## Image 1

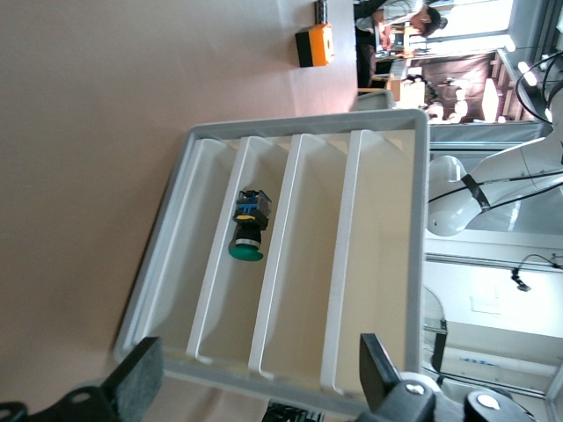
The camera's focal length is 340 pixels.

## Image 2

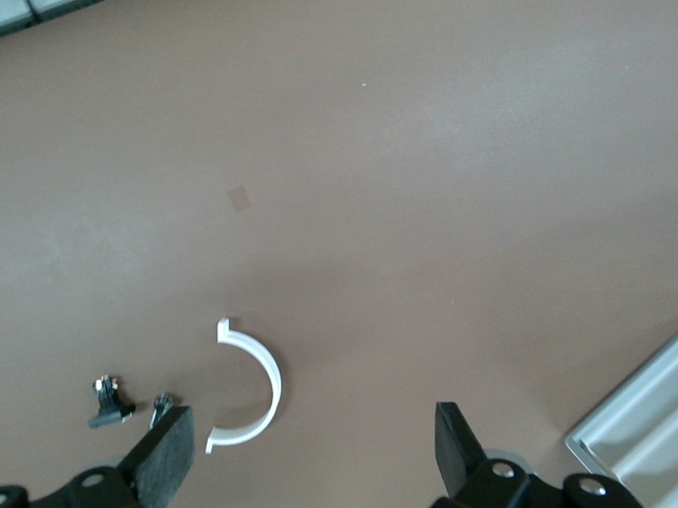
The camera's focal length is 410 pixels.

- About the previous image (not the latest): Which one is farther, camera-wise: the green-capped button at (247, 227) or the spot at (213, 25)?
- It's the spot at (213, 25).
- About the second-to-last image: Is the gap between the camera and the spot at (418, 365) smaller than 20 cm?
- no
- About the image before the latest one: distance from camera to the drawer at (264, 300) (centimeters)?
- Roughly 31.7 cm from the viewpoint.
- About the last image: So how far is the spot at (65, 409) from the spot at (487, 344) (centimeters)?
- 61.5 cm
